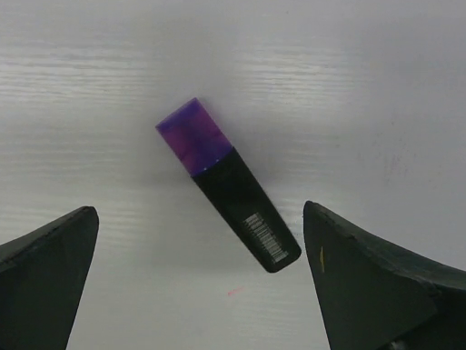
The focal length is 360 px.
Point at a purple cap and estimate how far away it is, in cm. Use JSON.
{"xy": [188, 130], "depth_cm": 18.2}
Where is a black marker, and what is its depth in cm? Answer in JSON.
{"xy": [206, 154], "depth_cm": 18.4}
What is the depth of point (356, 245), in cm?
9.6
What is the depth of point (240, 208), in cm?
19.3
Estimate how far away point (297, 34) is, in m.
0.185
